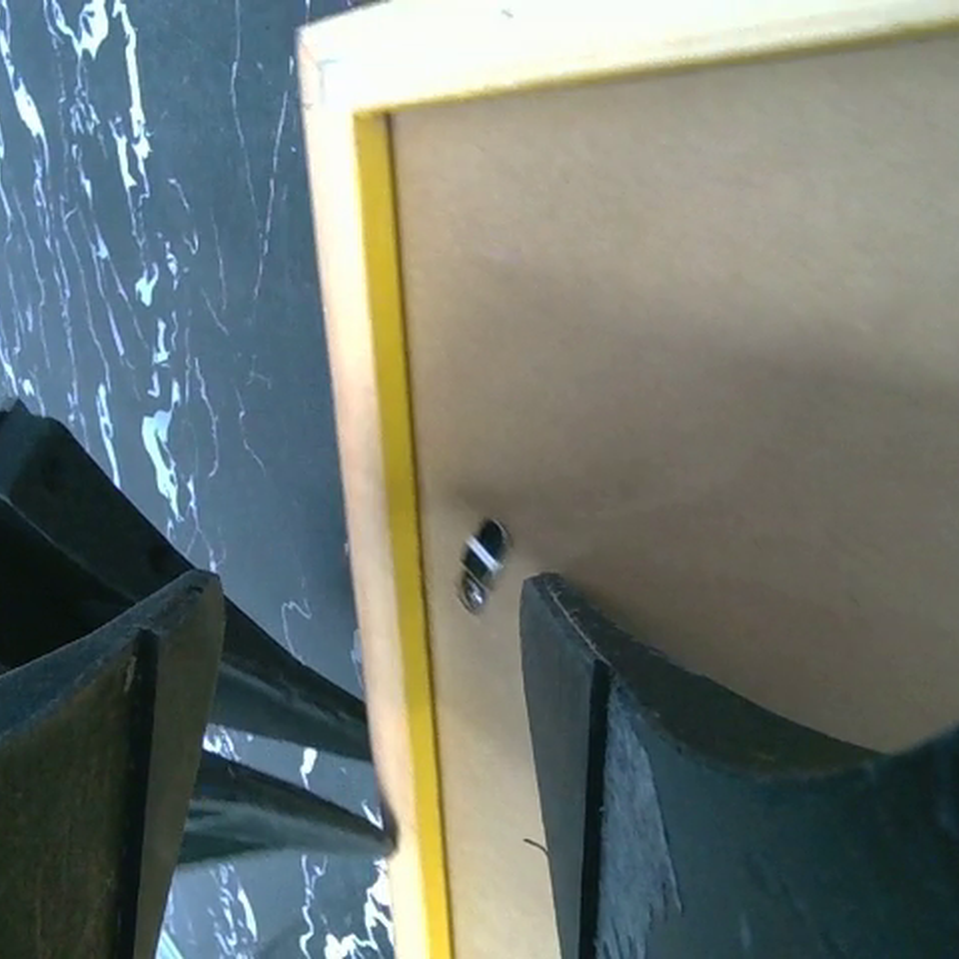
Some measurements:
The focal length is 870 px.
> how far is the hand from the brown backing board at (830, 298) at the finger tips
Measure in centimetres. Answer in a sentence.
That's about 8.4 cm.
